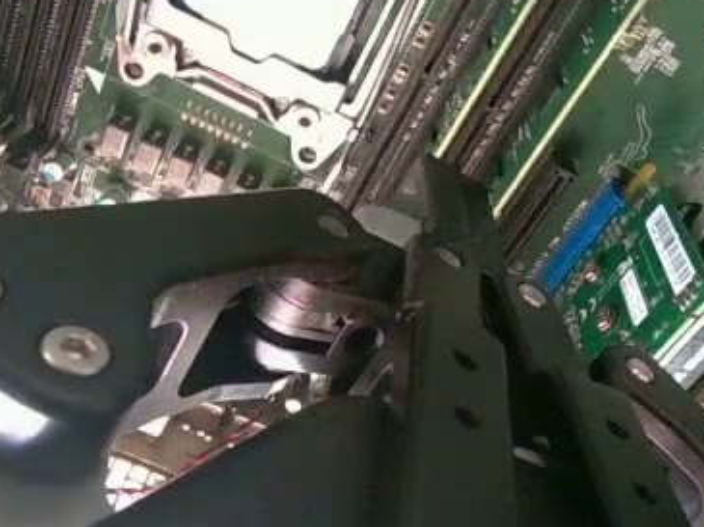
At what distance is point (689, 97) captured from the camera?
20.8 cm

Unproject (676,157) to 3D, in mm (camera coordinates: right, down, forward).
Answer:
(95, -31, 218)

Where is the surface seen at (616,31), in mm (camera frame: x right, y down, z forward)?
(61, -54, 173)

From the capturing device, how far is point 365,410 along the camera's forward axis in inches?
3.55

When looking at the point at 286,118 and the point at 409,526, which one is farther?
the point at 286,118

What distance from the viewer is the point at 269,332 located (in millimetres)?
114

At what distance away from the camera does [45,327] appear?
7.7cm

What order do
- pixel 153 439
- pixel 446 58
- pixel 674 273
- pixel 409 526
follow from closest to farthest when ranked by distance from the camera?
pixel 409 526 < pixel 674 273 < pixel 446 58 < pixel 153 439

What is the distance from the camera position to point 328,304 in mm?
114

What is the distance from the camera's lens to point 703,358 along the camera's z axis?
17.2cm

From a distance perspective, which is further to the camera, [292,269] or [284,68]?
[284,68]

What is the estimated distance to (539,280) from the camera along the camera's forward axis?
24.1 centimetres

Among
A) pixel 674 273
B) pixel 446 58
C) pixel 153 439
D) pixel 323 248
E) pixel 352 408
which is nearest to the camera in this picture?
pixel 352 408

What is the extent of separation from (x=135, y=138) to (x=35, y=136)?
0.102 ft

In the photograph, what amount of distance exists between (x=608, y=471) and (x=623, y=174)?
15.4cm

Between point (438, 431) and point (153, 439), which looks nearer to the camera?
point (438, 431)

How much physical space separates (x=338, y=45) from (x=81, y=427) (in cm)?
15.8

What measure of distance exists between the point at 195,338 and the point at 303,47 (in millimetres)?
127

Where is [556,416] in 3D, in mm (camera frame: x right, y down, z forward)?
(27, 20, 101)

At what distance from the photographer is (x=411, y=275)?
118 millimetres

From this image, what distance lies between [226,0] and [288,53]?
0.069ft

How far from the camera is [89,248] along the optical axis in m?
0.089
